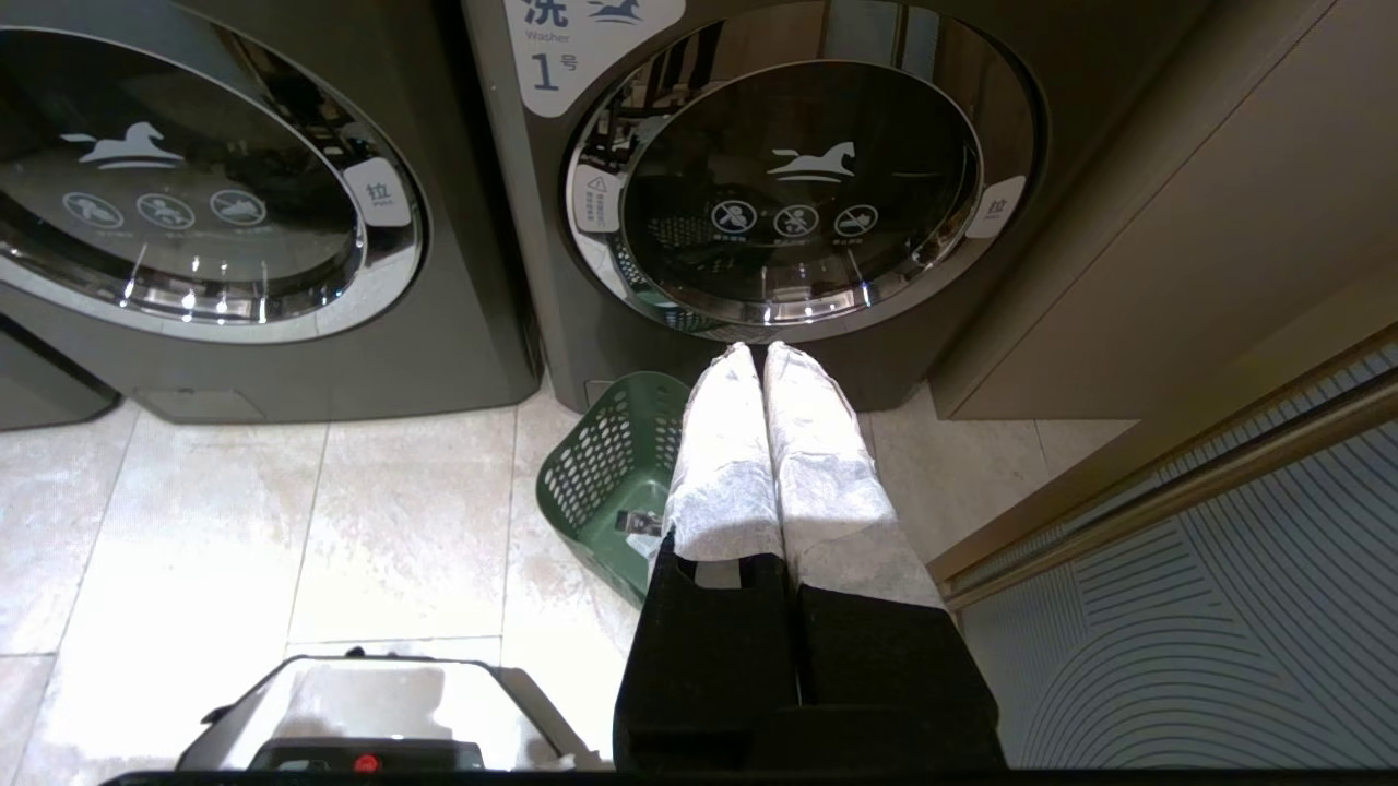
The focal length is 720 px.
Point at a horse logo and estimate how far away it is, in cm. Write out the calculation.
Pixel: (813, 167)
Edge pixels: (769, 169), (844, 161)
Size in pixels = sqrt((844 - 769)**2 + (169 - 161)**2) = 75 px
Real size ~ 8.2 cm
Depth = focal length * real size / size in pixels = 720 * 8.2 / 75 = 78.7 cm
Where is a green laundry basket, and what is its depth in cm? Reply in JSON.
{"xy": [604, 473], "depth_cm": 114.5}
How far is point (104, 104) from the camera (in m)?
0.67
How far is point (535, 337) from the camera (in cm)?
121.6
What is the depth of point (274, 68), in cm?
64.2
